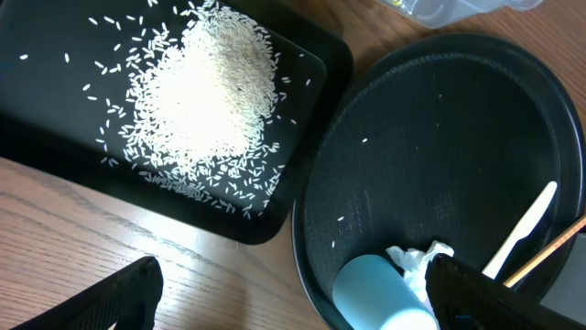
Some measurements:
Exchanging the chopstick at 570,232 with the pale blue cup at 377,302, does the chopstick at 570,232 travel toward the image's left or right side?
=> Left
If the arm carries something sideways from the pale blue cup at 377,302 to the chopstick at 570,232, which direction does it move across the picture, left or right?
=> Right
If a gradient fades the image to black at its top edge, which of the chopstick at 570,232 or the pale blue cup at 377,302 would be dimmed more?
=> The chopstick
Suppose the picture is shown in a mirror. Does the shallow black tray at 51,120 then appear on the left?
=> No
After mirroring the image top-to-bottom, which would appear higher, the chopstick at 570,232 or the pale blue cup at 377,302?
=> The pale blue cup
